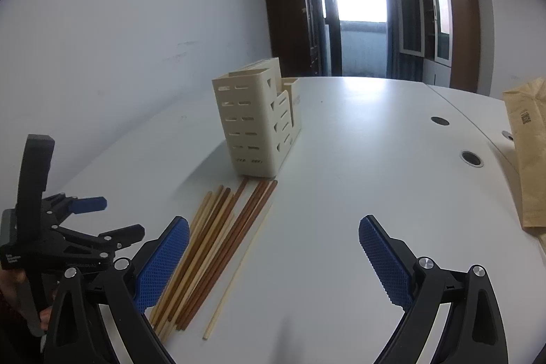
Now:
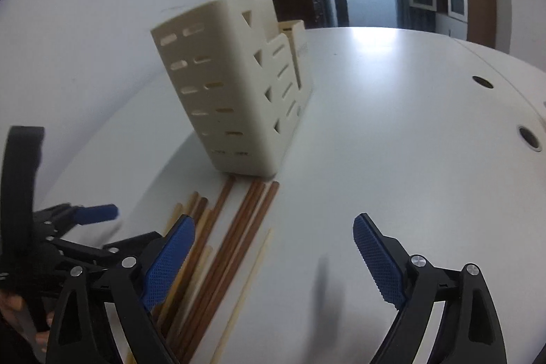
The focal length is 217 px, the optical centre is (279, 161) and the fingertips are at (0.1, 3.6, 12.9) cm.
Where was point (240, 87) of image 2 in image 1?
[262, 122]
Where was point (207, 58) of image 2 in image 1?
[247, 103]
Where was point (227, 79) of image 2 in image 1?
[256, 116]
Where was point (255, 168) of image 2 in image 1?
[263, 171]
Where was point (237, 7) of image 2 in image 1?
[265, 77]
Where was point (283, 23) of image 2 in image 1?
[284, 79]
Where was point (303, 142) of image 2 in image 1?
[293, 160]
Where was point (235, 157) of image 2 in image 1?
[251, 164]
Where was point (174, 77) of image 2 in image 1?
[222, 110]
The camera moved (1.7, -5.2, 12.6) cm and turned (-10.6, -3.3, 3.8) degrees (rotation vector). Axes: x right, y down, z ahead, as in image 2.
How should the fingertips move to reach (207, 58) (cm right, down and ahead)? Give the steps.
In image 1: (247, 103)
Lens distortion: too large to triangulate
Depth by eye: about 13.5 cm
Right of the camera: about -5.1 cm
Down from the camera: about -7.4 cm
From the fingertips = (right, down, depth) - fingertips = (-5.1, -7.4, 13.5) - (0.1, 3.6, 12.9) = (-5.2, -11.0, 0.6) cm
Between the fingers? no
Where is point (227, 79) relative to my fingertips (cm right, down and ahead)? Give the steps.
In image 1: (256, 116)
Lens distortion: too large to triangulate
Depth by eye: about 14.5 cm
Right of the camera: about -3.7 cm
Down from the camera: about -5.9 cm
From the fingertips = (right, down, depth) - fingertips = (-3.7, -5.9, 14.5) - (0.1, 3.6, 12.9) = (-3.8, -9.5, 1.6) cm
Between the fingers? no
